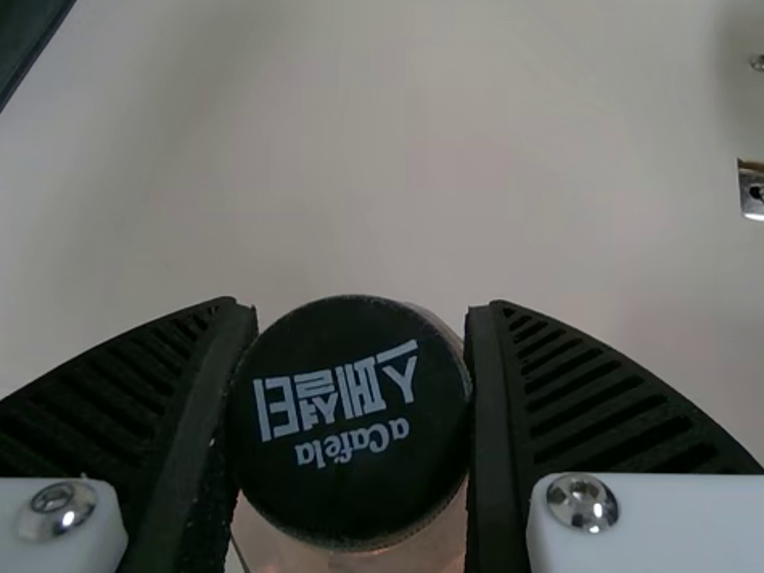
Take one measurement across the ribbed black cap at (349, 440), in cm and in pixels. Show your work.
Real size ≈ 4.0 cm
Endpoints: (349, 296), (349, 548)
Size in pixels = 548 - 296 = 252 px
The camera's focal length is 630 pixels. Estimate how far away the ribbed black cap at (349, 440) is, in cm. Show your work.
Distance = focal length · real size / size in pixels = 630 · 4.0 / 252 = 10.0 cm
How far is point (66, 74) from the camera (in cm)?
38.0
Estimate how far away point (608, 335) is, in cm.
29.5
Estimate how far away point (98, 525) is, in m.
0.066
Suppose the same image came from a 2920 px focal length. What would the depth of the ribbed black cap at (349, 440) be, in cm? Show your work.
Distance = focal length · real size / size in pixels = 2920 · 4.0 / 252 = 46.3 cm
